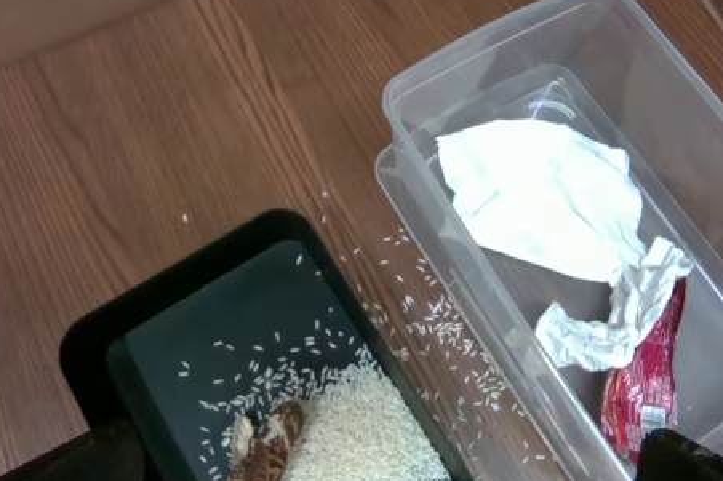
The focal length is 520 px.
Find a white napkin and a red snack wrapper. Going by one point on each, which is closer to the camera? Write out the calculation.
White napkin: pixel (547, 202), depth: about 39.1 cm
Red snack wrapper: pixel (640, 403), depth: about 34.4 cm
Compare the depths: 34.4 < 39.1
Answer: red snack wrapper
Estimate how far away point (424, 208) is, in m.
0.387
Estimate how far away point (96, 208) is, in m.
0.404
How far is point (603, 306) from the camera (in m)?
0.394
